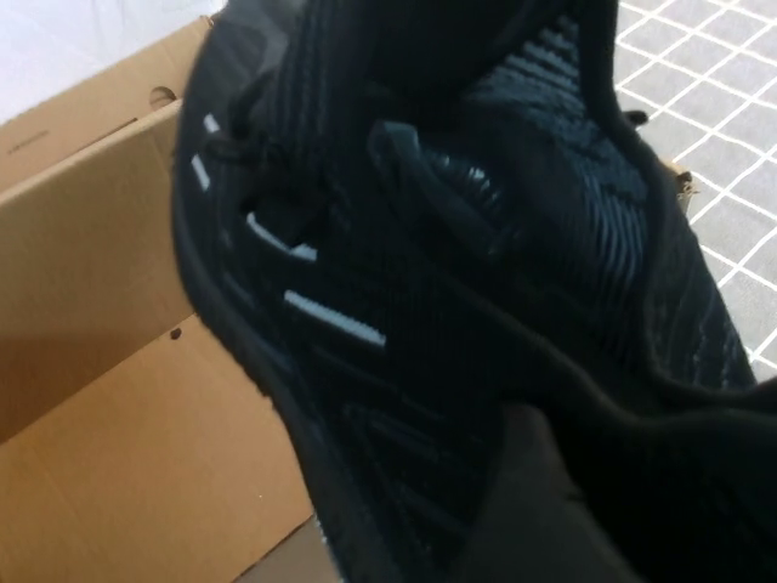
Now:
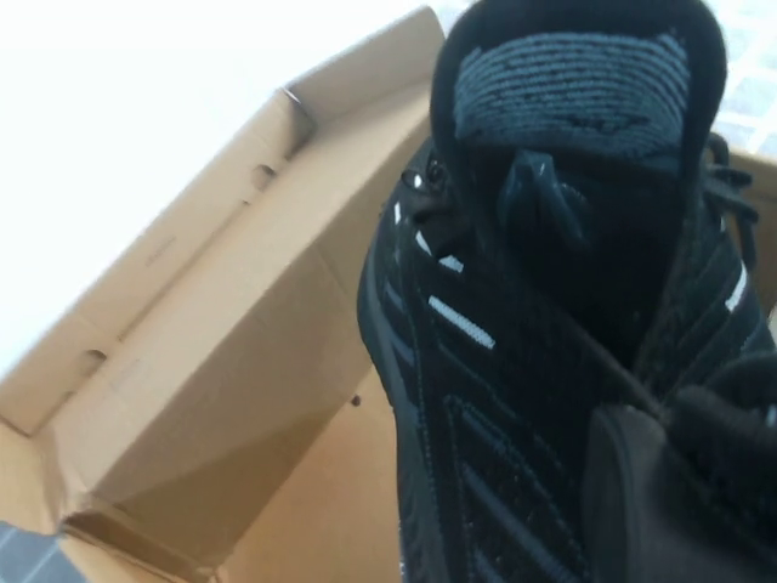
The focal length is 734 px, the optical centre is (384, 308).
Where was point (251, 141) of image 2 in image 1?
[161, 59]
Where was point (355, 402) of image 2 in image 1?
[174, 335]
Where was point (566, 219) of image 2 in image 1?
moved
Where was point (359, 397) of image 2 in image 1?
[181, 331]
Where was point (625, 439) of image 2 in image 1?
on the gripper
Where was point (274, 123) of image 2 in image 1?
[191, 49]
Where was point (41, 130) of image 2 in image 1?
out of view
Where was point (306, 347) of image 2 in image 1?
[122, 250]
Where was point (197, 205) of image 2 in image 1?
[82, 107]
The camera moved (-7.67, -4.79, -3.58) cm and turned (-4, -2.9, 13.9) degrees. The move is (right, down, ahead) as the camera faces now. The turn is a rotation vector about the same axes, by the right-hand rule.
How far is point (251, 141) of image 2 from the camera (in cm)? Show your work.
Match in image 1: (161, 59)
Lens distortion: small
Corrected for the turn = (161, 59) rotated by (4, 2.9, -13.9) degrees = (136, 63)
Parallax in x = 136 − 251 = -115 px
Pixels from centre = 136 − 384 = -248 px
Depth = (focal length × move right − pixels from centre × move ahead) ÷ parallax = (734 × (-7.67) − (-248) × (-3.58)) ÷ (-115) = (-5629.78 − 887.84) ÷ (-115) = -6517.62 ÷ (-115) = 56.7 cm
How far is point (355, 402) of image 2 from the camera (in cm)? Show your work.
Match in image 1: (174, 335)
Lens distortion: small
Corrected for the turn = (174, 335) rotated by (4, 2.9, -13.9) degrees = (220, 329)
Parallax in x = 220 − 355 = -135 px
Pixels from centre = 220 − 384 = -164 px
Depth = (focal length × move right − pixels from centre × move ahead) ÷ parallax = (734 × (-7.67) − (-164) × (-3.58)) ÷ (-135) = (-5629.78 − 587.12) ÷ (-135) = -6216.9 ÷ (-135) = 46.1 cm
